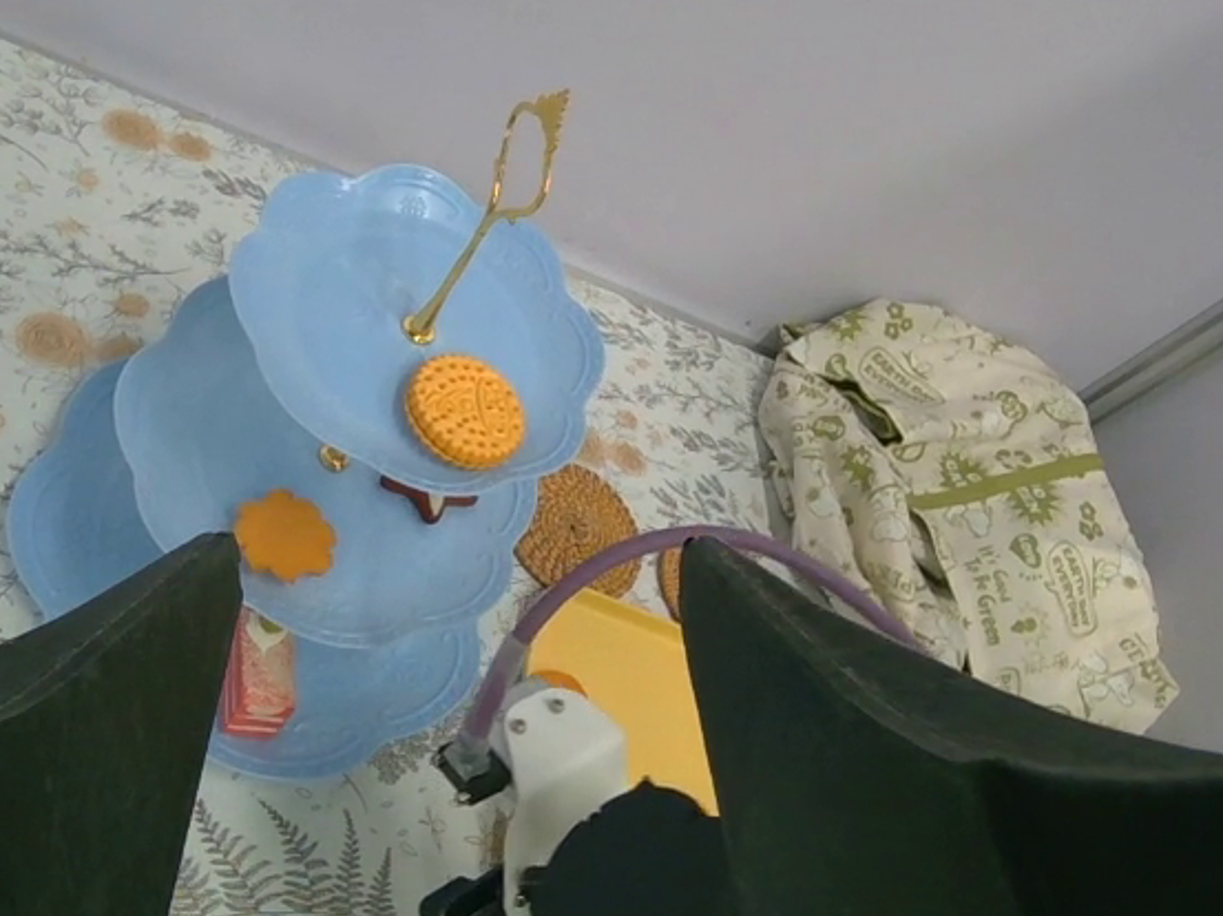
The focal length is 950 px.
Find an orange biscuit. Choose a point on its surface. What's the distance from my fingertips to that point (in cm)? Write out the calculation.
Where the fingertips would meet: at (461, 557), depth ~ 14.9 cm
Orange biscuit: at (461, 399), depth ~ 36.0 cm
Ahead = object depth - fingertip depth = 36.0 - 14.9 = 21.1 cm
Right of the fingertips ~ -0.3 cm
Down from the fingertips ~ -3.3 cm
Straight-line distance = sqrt(ahead**2 + right**2 + down**2) = sqrt(21.1**2 + (-0.3)**2 + (-3.3)**2) = 21.4 cm
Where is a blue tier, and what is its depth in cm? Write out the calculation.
Position in the image: (343, 259)
Opposite edges: (251, 235), (582, 419)
Span in pixels = sqrt((582 - 251)**2 + (419 - 235)**2) = 379 px
Real span ~ 14.9 cm
Depth = focal length * real span / span in pixels = 950 * 14.9 / 379 = 37.3 cm
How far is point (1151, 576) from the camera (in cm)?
85.6
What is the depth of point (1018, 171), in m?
0.75
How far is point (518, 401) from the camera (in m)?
0.37
